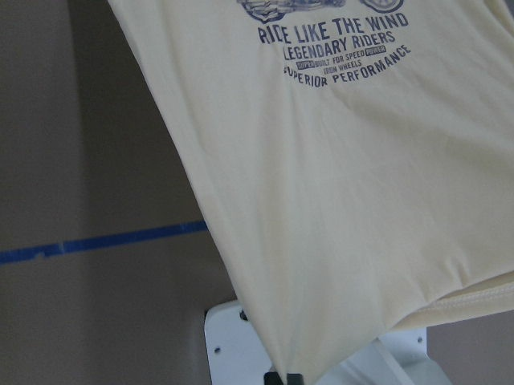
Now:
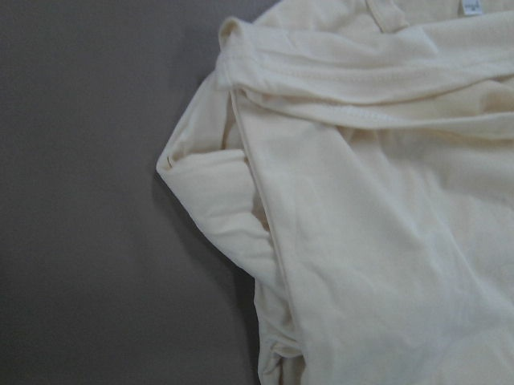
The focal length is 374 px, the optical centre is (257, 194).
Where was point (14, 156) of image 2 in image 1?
out of view
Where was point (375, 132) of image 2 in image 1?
out of view
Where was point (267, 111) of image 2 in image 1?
out of view
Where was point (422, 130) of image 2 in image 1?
out of view
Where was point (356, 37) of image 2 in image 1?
out of view
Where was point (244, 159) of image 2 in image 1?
out of view
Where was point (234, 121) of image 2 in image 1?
out of view
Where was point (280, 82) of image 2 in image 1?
out of view
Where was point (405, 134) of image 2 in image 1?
out of view
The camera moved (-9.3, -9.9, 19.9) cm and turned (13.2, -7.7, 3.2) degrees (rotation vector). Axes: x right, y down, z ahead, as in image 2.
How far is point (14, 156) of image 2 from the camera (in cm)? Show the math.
In image 1: out of view, so can't triangulate
Estimated depth ≈ 16.0 cm
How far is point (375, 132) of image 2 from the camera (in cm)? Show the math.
In image 1: out of view, so can't triangulate
Estimated depth ≈ 20.6 cm
